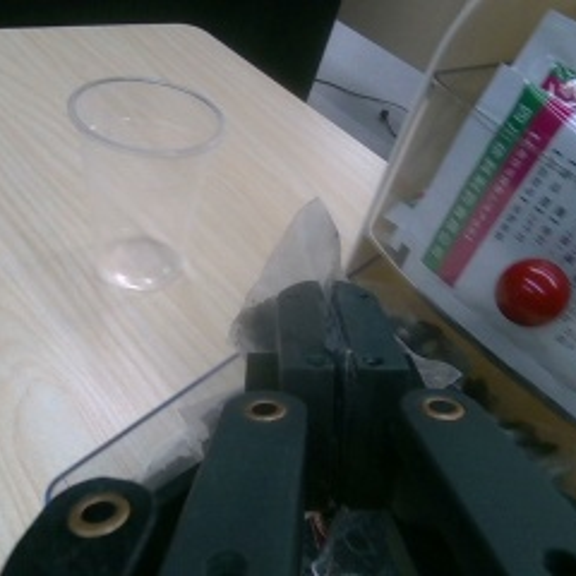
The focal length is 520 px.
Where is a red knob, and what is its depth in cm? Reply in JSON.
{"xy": [534, 284], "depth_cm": 12.7}
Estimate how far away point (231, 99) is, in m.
0.476
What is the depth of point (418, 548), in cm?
6.8
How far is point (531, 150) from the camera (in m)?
0.129
